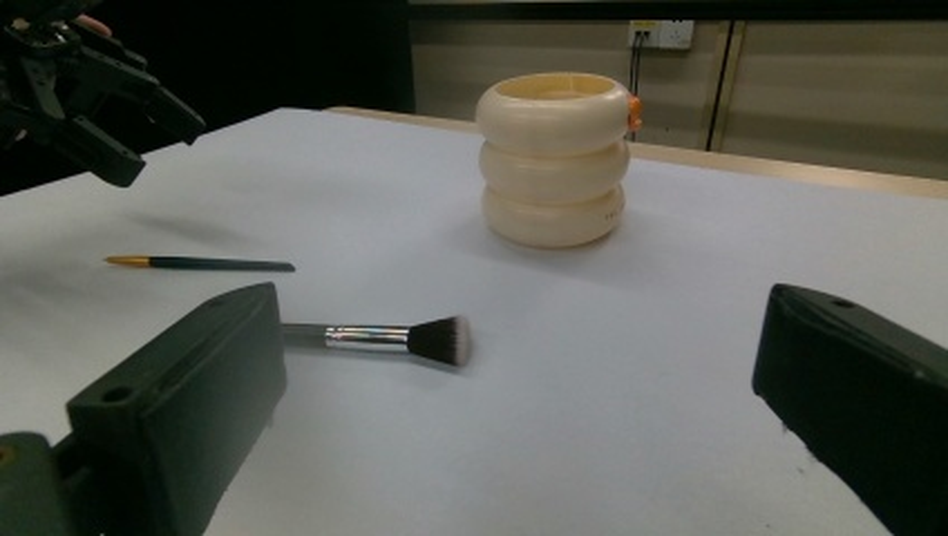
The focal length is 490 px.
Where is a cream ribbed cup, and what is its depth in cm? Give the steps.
Pixel: (555, 157)
Edges: (479, 159), (629, 159)
Size in pixels = 629 - 479 = 150 px
Physical size: about 9.8 cm
Depth = focal length * physical size / size in pixels = 490 * 9.8 / 150 = 32.0 cm
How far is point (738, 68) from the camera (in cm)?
132.0
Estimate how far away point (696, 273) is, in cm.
29.7
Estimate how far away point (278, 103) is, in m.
1.076
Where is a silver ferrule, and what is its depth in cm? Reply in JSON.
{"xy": [385, 336], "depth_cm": 25.1}
